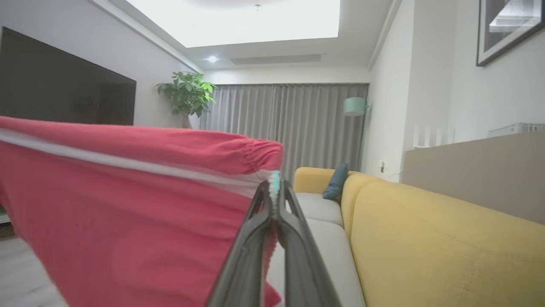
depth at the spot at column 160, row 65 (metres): 3.04
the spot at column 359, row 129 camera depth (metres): 3.44
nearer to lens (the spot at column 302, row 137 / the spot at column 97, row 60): spot at column 97, row 60
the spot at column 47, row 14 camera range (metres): 1.74
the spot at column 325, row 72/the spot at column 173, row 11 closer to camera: spot at column 173, row 11
